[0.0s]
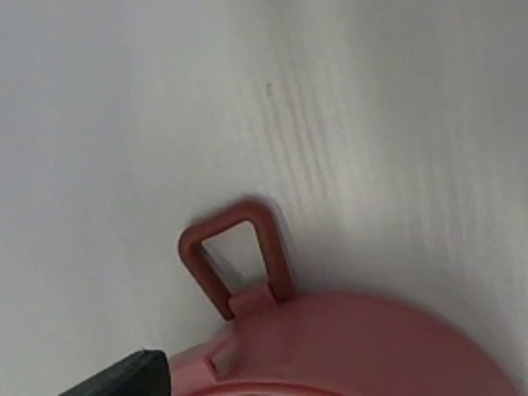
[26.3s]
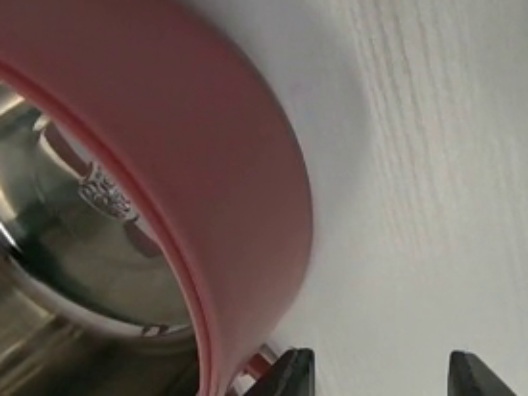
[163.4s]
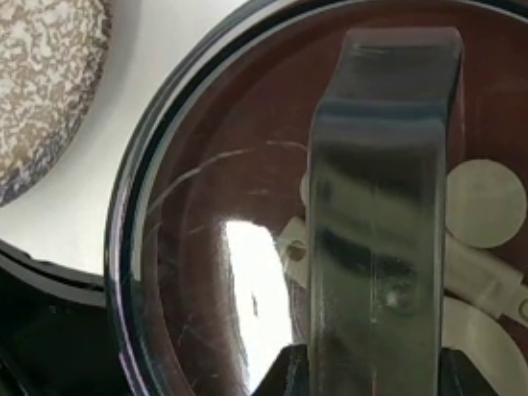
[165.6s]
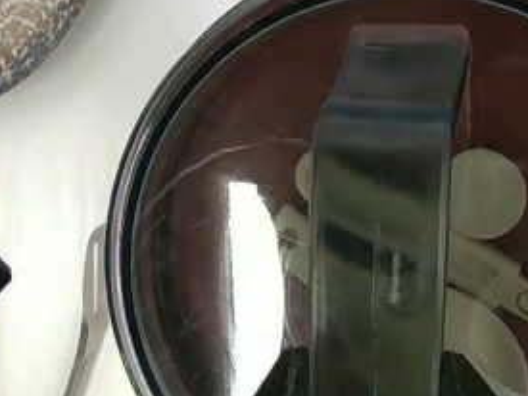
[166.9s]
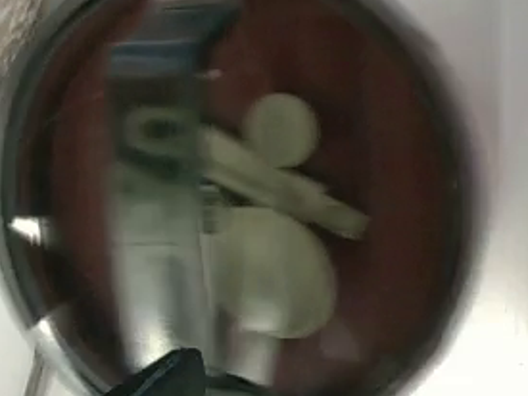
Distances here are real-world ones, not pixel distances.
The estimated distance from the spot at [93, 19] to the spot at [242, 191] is 2.5 in.
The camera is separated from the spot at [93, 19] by 8.9 in.
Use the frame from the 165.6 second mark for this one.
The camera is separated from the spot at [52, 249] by 18.9 in.
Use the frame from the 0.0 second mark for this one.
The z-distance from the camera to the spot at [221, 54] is 10.2 in.
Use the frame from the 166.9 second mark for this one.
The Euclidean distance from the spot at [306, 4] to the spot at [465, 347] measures 11.4 in.
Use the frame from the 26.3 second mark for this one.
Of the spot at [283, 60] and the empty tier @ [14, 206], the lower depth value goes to the spot at [283, 60].
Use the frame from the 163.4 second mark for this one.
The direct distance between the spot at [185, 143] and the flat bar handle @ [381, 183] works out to 2.7 in.
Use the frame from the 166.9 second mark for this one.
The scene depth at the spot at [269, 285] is 8.1 in.
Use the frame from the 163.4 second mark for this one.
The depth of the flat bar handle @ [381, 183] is 4.8 in.
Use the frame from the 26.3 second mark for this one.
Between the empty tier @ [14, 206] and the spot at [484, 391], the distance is 8.4 in.
